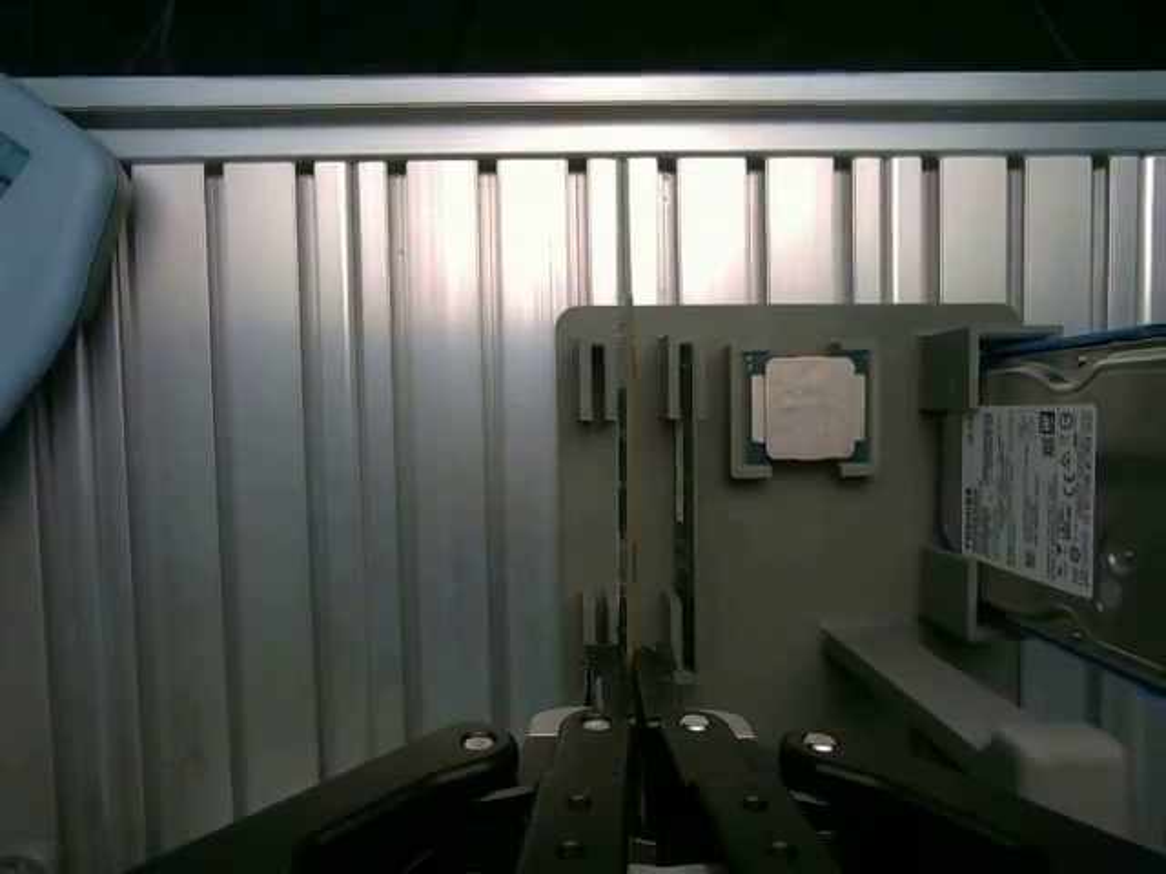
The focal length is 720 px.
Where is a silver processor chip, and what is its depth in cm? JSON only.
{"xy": [813, 403], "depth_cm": 30.0}
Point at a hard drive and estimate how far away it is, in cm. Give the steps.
Position in the image: (1039, 494)
Edge pixels: (1053, 339), (1053, 640)
Apparent size = 640 - 339 = 301 px
Real size: about 10.4 cm
Distance from the camera = focal length * real size / apparent size = 720 * 10.4 / 301 = 24.9 cm
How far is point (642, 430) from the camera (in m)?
0.312
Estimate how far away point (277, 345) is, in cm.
31.5
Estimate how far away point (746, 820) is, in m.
0.080
